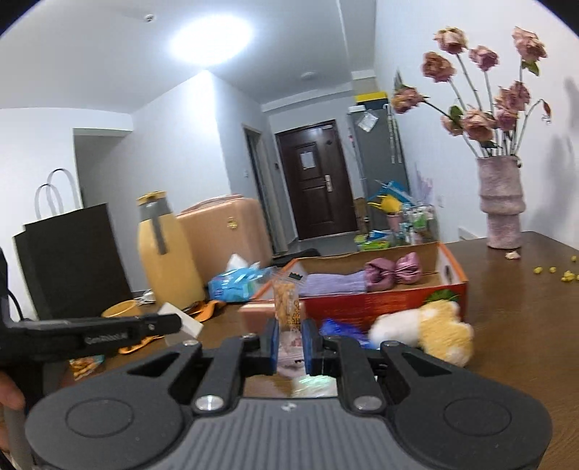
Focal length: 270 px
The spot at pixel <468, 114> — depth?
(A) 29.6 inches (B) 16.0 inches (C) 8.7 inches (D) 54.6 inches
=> B
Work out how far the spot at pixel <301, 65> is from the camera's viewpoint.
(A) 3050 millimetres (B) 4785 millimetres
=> A
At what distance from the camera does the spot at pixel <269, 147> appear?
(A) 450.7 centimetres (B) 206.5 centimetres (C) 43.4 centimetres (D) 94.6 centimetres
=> A
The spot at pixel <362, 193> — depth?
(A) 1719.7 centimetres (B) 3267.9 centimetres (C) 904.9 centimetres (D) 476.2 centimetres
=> D
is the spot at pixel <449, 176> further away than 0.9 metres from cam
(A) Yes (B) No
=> A
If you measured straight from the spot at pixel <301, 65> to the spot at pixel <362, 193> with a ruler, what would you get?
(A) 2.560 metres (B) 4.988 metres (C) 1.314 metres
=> A
